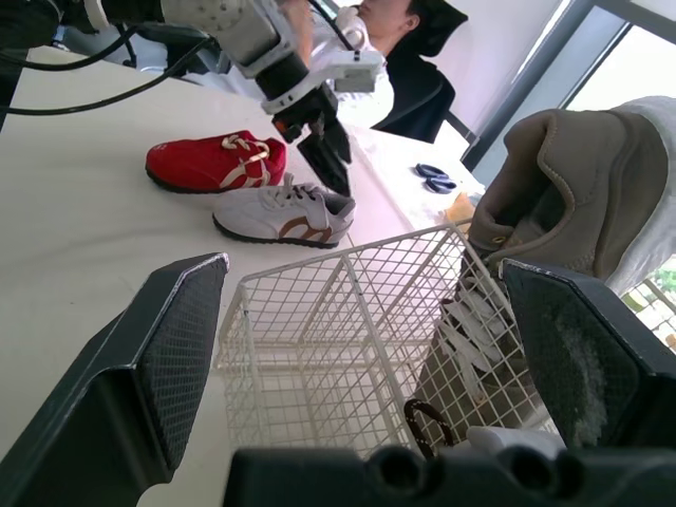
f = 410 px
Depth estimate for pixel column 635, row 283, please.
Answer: 9 inches
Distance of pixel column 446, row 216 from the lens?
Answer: 27 inches
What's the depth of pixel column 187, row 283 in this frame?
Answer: 3 inches
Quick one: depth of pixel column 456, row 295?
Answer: 11 inches
